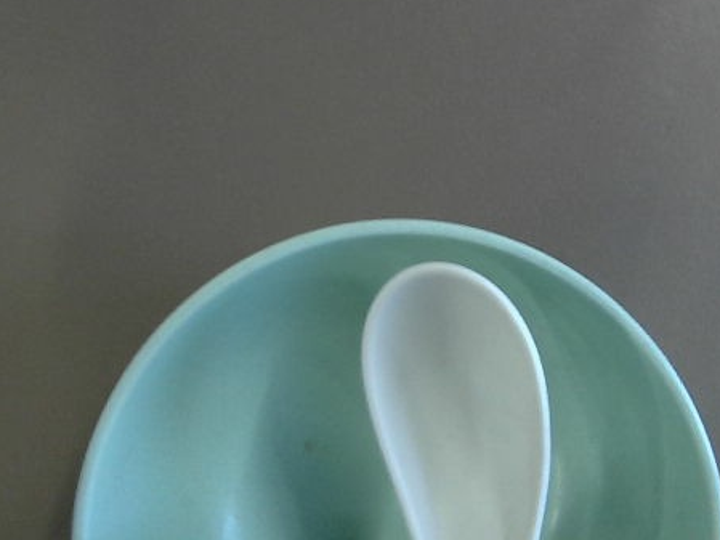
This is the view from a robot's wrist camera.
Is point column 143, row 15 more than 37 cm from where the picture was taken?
Nope.
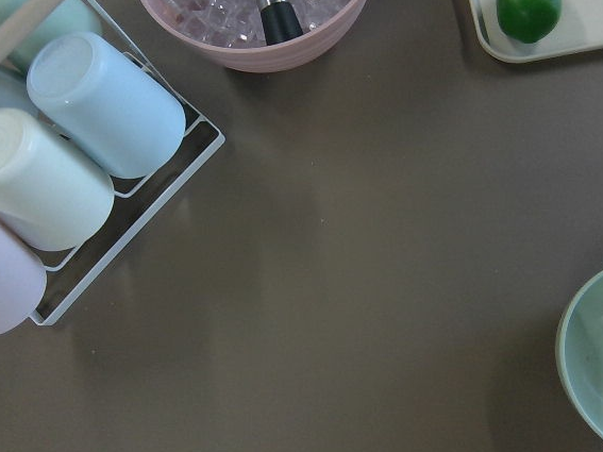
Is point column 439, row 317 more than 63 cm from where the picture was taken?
Nope.
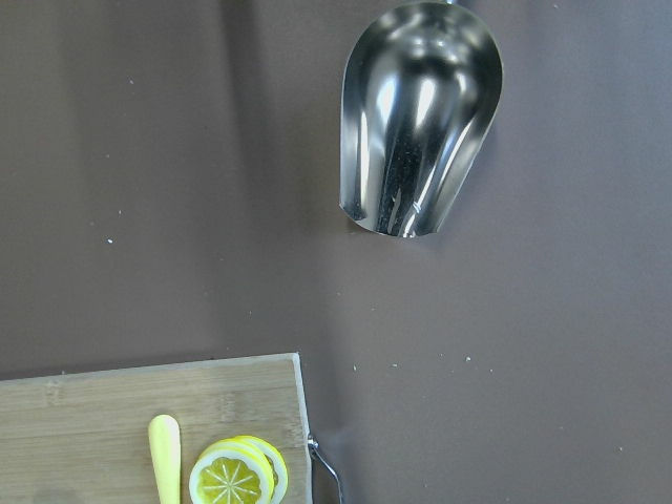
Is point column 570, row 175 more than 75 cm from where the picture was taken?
Nope.
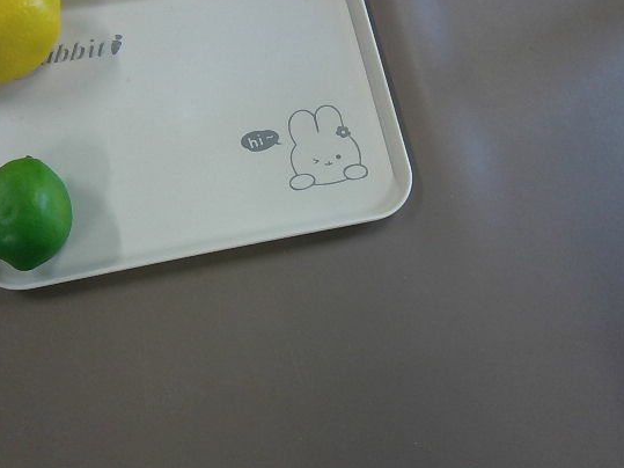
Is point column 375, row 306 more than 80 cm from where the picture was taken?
Nope.
